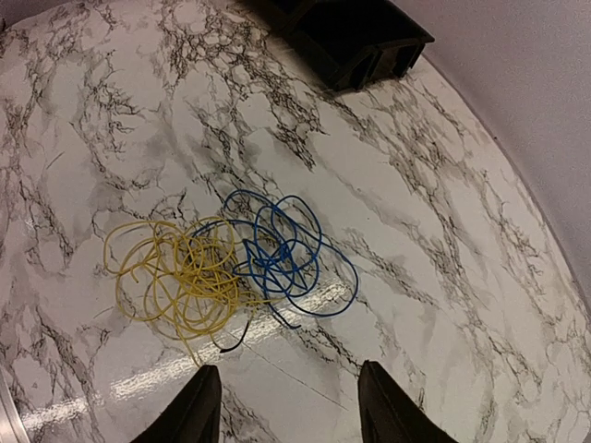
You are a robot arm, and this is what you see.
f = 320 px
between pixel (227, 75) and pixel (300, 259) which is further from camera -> Pixel (227, 75).
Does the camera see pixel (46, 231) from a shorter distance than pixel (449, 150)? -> Yes.
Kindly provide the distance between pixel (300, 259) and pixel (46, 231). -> 0.261 metres.
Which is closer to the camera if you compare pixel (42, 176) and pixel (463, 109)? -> Pixel (42, 176).
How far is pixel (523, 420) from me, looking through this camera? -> 0.259 metres.
